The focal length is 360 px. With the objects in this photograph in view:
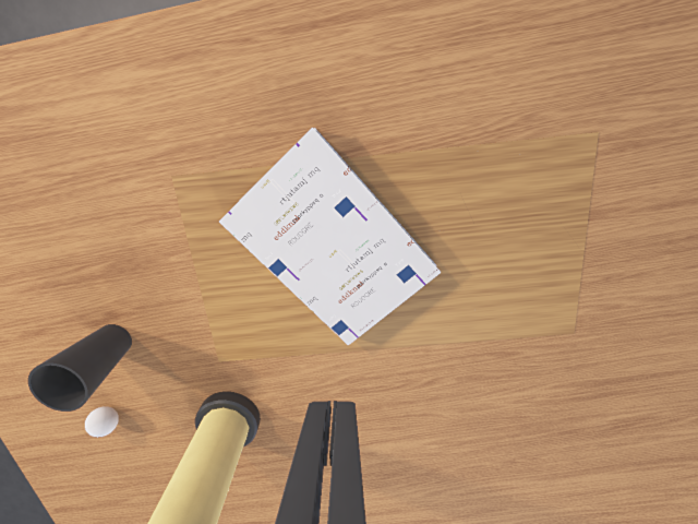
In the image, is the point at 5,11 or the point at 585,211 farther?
the point at 5,11

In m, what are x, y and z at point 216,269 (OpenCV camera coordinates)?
(-0.168, 0.009, 0.461)

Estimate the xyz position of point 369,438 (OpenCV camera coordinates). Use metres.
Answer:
(0.031, 0.267, 0.551)

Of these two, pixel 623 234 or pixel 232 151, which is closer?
pixel 232 151

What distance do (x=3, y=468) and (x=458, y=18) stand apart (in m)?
2.555

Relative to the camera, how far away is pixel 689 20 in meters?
0.366

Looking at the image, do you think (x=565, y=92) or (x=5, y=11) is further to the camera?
(x=5, y=11)

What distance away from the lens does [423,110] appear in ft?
1.304

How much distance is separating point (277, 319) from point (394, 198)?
219 millimetres

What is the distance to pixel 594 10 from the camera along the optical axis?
364 mm

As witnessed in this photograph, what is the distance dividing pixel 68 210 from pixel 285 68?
31.2 cm

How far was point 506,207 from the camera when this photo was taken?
43.0cm

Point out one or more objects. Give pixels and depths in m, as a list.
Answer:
- cup [84,364]: 0.409 m
- ball [101,421]: 0.505 m
- book [329,239]: 0.420 m

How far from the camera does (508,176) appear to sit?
16.47 inches

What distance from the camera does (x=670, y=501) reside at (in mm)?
587

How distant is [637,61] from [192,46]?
1.525 feet

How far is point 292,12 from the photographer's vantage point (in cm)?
36.8

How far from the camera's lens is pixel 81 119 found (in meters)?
0.405
